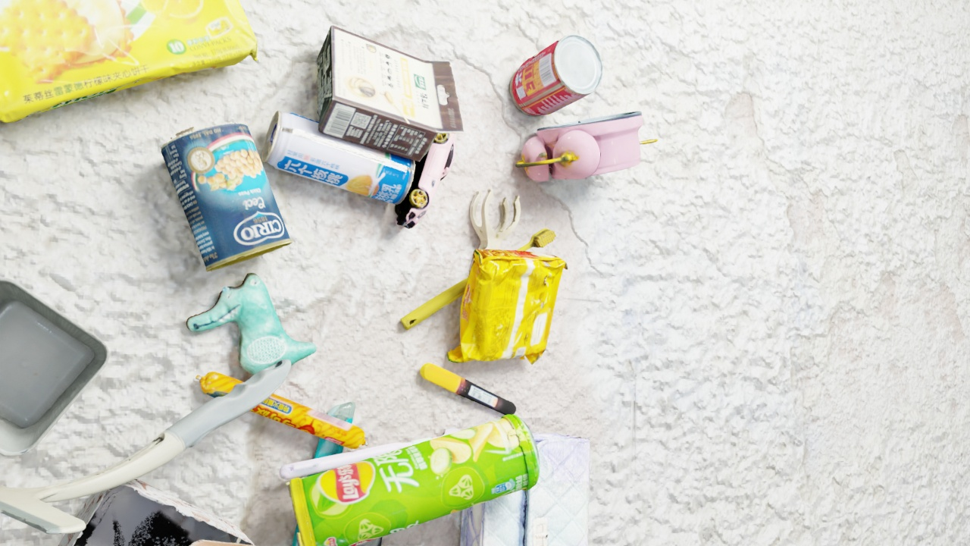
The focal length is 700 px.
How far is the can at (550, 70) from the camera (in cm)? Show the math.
Edge pixels: (512, 98), (598, 54)
Real span ≈ 10.7 cm
Span in pixels = sqrt((598 - 512)^2 + (98 - 54)^2) = 97 px
Depth = focal length * real span / span in pixels = 700 * 10.7 / 97 = 77.2 cm
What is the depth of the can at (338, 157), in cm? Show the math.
Edge pixels: (267, 134), (412, 182)
Real span ≈ 14.5 cm
Span in pixels = sqrt((412 - 267)^2 + (182 - 134)^2) = 153 px
Depth = focal length * real span / span in pixels = 700 * 14.5 / 153 = 66.3 cm
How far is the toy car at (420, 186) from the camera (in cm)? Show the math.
Edge pixels: (450, 134), (400, 225)
Real span ≈ 10.6 cm
Span in pixels = sqrt((450 - 400)^2 + (225 - 134)^2) = 104 px
Depth = focal length * real span / span in pixels = 700 * 10.6 / 104 = 71.3 cm
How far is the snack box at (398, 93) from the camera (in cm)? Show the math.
Edge pixels: (317, 78), (462, 124)
Real span ≈ 14.6 cm
Span in pixels = sqrt((462 - 317)^2 + (124 - 78)^2) = 152 px
Depth = focal length * real span / span in pixels = 700 * 14.6 / 152 = 67.2 cm
